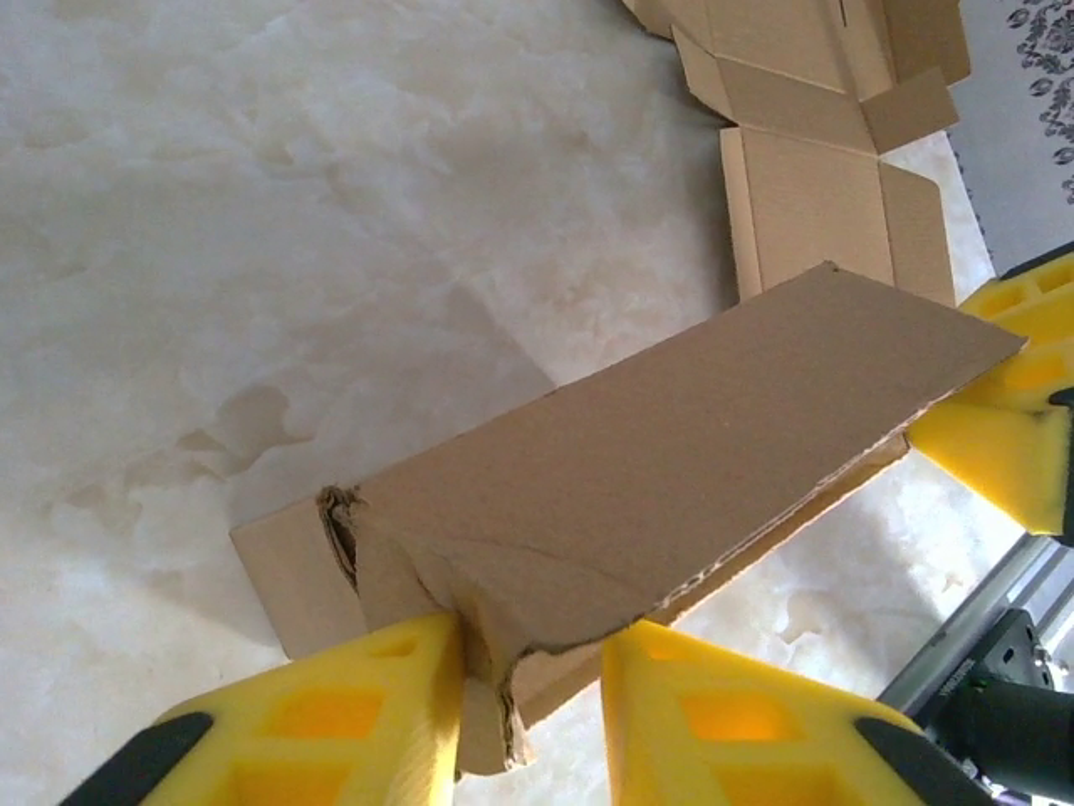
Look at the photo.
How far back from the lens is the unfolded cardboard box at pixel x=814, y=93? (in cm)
About 44.6 centimeters
